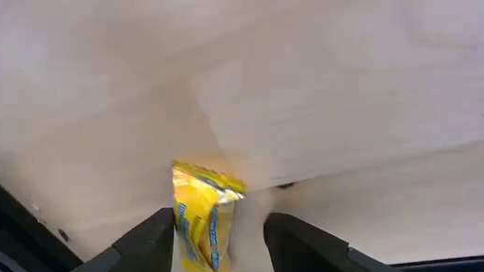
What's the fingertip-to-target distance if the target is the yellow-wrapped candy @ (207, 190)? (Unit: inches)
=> About 0.9 inches.
